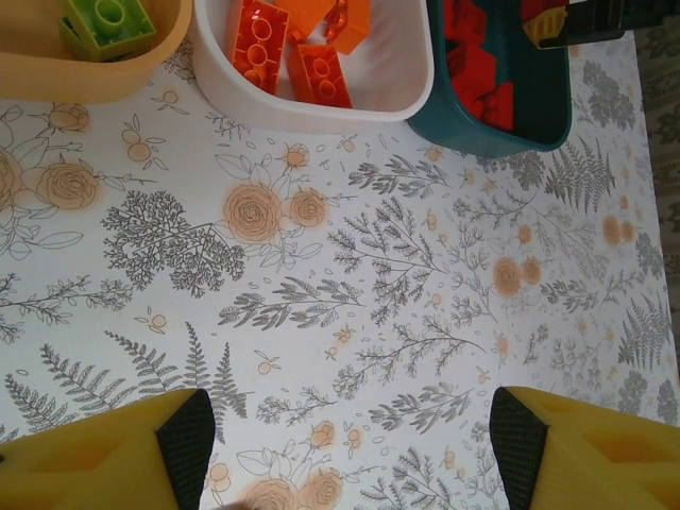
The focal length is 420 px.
camera distance: the flowered table at (351,276) less than the orange bin at (96,80)? No
Estimate how far from the lens the green brick at (106,21) is. In inches, please. Around 8.0in
please estimate depth for the white bin at (318,111)
In inches, please. Around 9.4in
In terms of distance to the camera, which is greater: the surface at (615,439) or the surface at (566,44)? The surface at (566,44)
How far is the orange bin at (96,80) to the flowered table at (351,276) in inches? Around 7.8in
